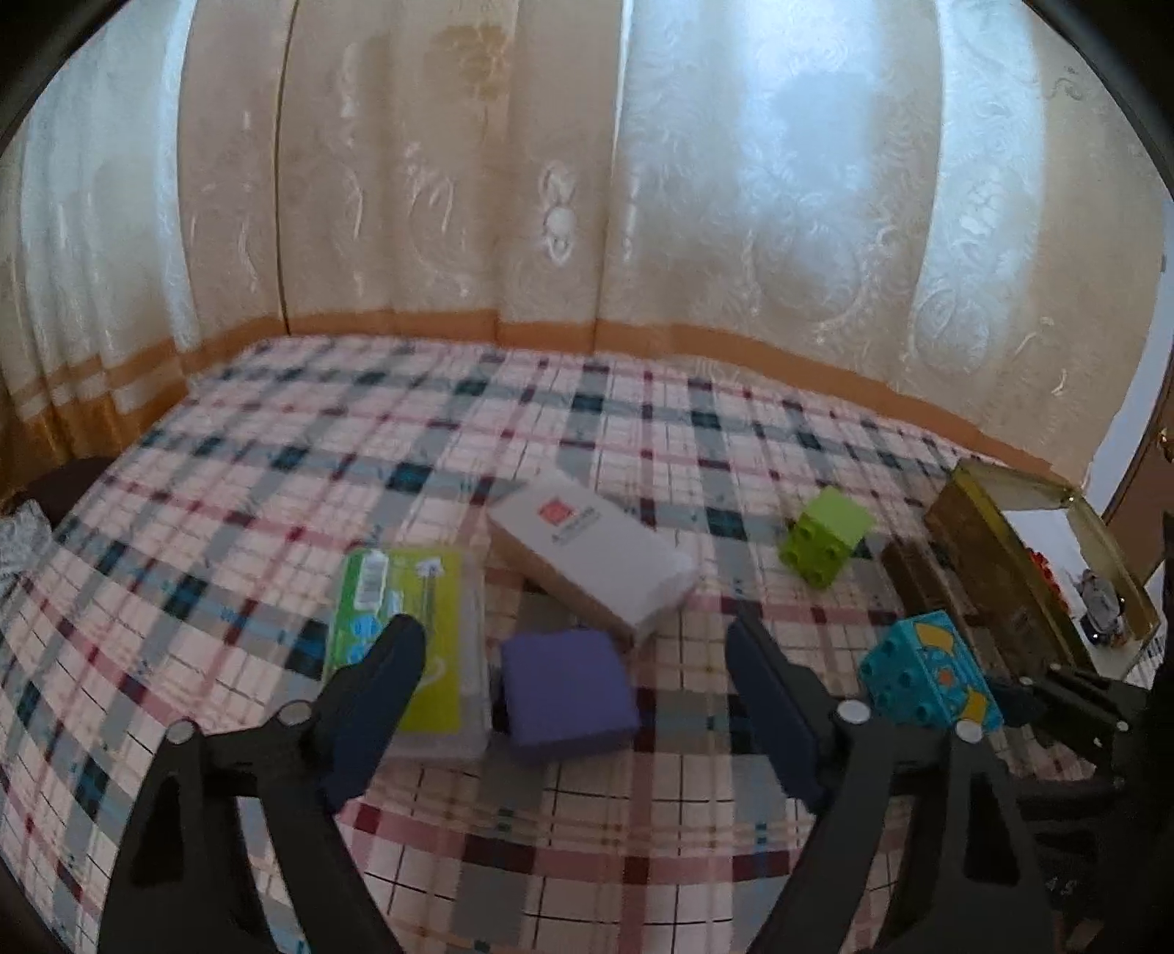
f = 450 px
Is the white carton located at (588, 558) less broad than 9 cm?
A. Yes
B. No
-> A
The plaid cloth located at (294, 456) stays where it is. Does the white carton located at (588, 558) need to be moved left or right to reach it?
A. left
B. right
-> A
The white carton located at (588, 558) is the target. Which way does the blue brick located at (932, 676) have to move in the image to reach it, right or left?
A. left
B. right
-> A
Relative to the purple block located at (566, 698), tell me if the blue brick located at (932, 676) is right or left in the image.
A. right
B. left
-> A
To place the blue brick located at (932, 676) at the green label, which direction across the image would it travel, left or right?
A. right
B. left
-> B
